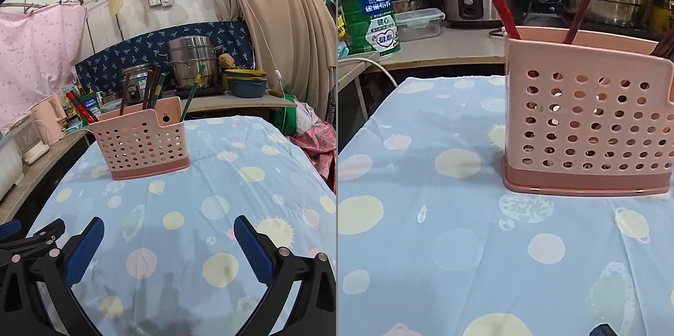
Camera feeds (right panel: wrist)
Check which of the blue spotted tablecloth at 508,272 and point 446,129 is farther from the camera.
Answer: Point 446,129.
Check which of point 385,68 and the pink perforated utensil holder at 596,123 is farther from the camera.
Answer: Point 385,68.
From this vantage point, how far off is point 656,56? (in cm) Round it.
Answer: 24 centimetres.
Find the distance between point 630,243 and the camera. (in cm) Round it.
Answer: 26 centimetres.
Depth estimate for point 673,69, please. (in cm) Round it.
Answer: 24 centimetres.
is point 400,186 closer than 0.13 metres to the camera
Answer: No.
